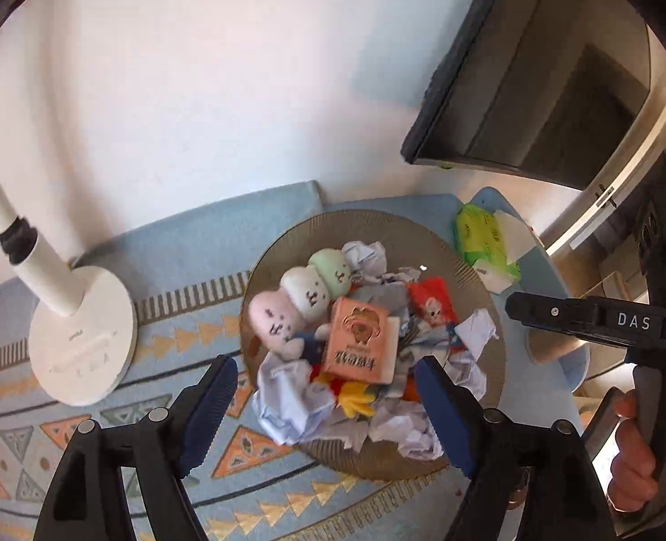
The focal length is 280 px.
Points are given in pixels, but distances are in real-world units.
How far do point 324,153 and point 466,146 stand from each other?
16.7cm

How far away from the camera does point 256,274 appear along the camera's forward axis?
0.745ft

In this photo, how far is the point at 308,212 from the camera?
1.156ft

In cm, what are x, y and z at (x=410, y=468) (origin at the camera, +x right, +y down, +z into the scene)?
(6.4, 15.6, 17.3)

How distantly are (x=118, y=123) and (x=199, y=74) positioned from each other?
83 mm

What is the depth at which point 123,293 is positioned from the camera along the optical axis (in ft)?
0.753

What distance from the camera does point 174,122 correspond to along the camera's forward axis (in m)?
0.195

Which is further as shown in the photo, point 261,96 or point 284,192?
point 284,192

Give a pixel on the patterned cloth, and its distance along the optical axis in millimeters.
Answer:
(132, 412), 186 millimeters

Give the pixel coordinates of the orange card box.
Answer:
[359,343]

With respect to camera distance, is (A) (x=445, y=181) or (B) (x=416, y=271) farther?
(A) (x=445, y=181)

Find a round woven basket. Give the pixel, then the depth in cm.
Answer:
(421, 237), 31.4 cm

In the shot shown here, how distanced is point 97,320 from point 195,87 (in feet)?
0.802

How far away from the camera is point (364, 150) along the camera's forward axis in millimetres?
340

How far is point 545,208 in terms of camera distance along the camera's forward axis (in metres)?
1.041

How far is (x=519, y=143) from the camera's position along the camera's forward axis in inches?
10.50

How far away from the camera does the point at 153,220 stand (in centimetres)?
27.2

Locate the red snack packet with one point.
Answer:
(433, 298)

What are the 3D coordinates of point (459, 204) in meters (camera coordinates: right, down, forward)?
(0.265, -0.141, 0.526)

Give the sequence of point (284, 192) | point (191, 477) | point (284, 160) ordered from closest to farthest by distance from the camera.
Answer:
point (191, 477), point (284, 160), point (284, 192)

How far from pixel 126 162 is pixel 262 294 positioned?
0.621 feet
